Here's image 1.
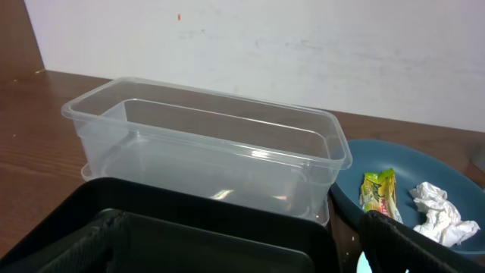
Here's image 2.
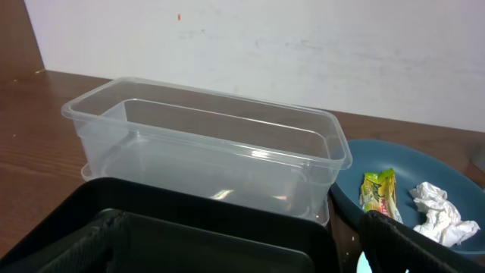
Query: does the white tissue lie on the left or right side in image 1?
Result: Right
